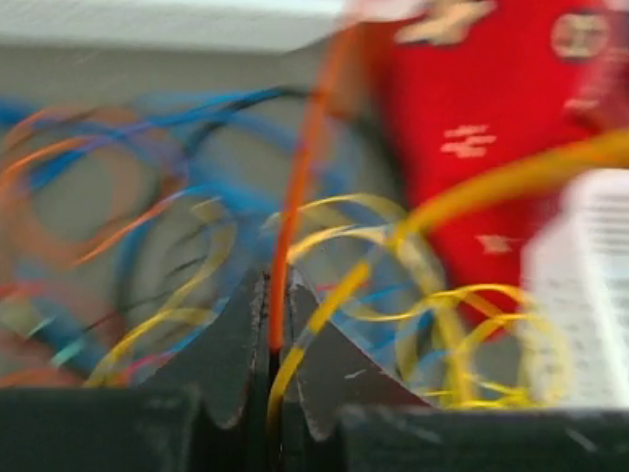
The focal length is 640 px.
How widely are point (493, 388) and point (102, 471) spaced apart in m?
0.445

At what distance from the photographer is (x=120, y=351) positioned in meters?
0.328

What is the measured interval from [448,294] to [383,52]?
17.4 cm

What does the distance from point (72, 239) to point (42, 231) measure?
1.6cm

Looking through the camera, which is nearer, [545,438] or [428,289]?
[545,438]

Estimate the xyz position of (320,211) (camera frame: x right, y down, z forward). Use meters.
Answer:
(0.003, -0.016, 0.423)

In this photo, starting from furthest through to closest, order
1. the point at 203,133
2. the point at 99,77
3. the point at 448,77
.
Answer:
the point at 448,77 → the point at 203,133 → the point at 99,77

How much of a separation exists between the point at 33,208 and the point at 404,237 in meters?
0.243

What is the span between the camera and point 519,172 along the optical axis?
1.505 ft

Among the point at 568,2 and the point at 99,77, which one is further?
the point at 568,2

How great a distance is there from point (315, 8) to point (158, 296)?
0.179 meters

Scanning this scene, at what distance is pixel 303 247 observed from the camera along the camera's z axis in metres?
0.400

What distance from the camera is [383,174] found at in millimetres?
463

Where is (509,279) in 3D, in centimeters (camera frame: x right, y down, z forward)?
(13.6, 3.0, 45.4)

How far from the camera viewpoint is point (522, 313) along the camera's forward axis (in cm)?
45.0

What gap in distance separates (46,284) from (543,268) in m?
0.313

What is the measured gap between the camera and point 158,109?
387 millimetres

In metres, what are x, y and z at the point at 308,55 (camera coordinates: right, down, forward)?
(-0.005, -0.134, 0.465)

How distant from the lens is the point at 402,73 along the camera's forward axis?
1.412 ft

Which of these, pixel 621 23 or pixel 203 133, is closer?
pixel 203 133

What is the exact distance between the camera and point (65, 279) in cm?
32.9

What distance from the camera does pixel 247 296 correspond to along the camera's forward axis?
123mm

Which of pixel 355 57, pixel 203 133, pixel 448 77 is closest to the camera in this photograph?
pixel 203 133
